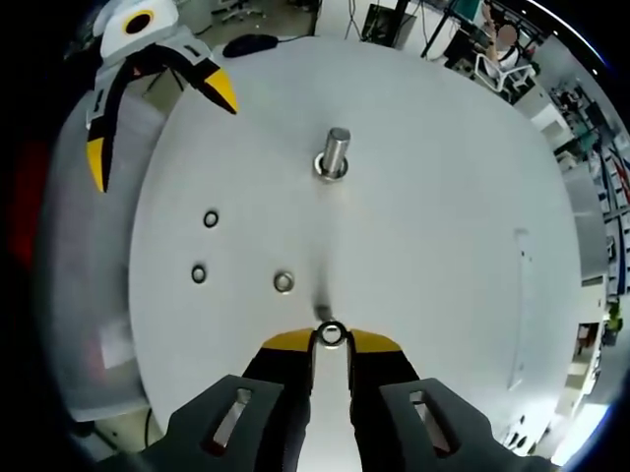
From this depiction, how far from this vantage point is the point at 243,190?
204 mm

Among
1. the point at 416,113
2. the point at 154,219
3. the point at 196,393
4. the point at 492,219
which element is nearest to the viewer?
the point at 196,393

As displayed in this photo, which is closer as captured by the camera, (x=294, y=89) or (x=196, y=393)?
(x=196, y=393)

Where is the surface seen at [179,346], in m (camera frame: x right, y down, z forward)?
(-0.152, 0.114, 0.162)

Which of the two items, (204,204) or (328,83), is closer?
(204,204)

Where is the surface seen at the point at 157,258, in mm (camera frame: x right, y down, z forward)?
(-185, 21, 179)

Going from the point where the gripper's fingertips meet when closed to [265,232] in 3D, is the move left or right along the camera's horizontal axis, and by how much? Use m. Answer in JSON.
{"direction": "left", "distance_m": 0.059}

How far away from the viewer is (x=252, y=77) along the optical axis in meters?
0.246

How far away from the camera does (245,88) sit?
239 mm

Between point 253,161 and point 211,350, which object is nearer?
point 211,350

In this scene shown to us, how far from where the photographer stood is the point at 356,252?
0.203 metres

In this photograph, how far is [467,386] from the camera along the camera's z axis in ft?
0.588

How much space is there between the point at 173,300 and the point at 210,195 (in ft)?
0.396

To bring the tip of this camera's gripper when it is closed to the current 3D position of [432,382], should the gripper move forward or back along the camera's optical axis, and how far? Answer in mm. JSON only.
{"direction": "back", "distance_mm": 70}

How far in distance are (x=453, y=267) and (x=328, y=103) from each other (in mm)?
266

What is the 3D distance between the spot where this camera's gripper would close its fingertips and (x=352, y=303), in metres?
0.071

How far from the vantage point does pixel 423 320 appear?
195 mm

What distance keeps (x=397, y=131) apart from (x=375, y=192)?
10.8cm

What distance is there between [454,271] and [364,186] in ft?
0.481

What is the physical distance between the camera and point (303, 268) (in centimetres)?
19.4

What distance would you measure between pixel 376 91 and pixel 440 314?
12.82 inches

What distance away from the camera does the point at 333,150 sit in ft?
0.552

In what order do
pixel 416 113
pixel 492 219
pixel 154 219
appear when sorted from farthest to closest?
1. pixel 416 113
2. pixel 492 219
3. pixel 154 219

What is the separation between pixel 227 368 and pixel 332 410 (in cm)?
11.7

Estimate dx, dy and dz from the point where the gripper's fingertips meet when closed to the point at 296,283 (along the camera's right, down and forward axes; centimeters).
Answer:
(-2.8, -2.1, 6.5)

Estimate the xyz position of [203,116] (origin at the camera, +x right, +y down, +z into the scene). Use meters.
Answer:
(-0.168, -0.175, 0.222)

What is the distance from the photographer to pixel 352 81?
0.854ft
